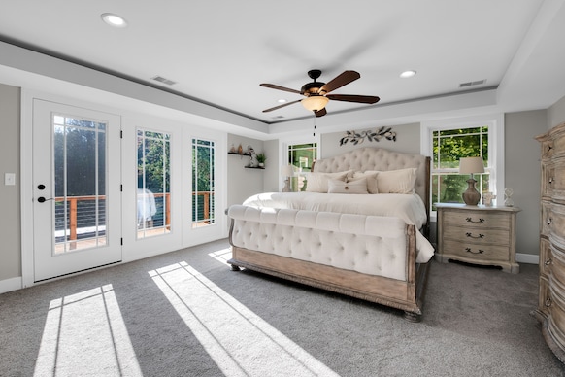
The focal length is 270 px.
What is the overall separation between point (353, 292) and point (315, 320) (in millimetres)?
483

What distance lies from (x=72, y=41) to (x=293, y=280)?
10.2 ft

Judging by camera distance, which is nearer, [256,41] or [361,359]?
[361,359]

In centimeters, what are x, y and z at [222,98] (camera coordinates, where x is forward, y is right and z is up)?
(403, -93, 138)

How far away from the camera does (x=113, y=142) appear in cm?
356

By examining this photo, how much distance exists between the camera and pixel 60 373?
155 centimetres

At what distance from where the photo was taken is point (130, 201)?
3794 mm

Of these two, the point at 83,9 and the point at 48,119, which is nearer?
the point at 83,9

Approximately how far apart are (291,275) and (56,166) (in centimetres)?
303

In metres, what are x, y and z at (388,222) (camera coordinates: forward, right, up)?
(2.30, 0.90, -0.29)

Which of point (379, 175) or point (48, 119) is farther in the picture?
point (379, 175)

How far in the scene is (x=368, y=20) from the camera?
2.13m

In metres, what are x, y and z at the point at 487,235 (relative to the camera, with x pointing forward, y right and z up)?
(3.61, 2.70, -0.62)

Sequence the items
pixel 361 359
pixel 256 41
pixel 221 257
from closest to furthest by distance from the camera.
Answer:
1. pixel 361 359
2. pixel 256 41
3. pixel 221 257

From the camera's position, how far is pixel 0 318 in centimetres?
215

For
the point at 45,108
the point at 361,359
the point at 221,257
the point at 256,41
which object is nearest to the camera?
the point at 361,359

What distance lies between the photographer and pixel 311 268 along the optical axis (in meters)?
2.74

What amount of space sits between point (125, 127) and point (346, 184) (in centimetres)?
328

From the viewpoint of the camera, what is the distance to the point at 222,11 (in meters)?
1.97

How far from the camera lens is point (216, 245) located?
4.75 m

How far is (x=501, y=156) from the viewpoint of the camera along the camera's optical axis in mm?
3969

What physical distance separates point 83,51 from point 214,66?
4.12 feet

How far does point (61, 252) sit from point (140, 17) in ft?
9.32
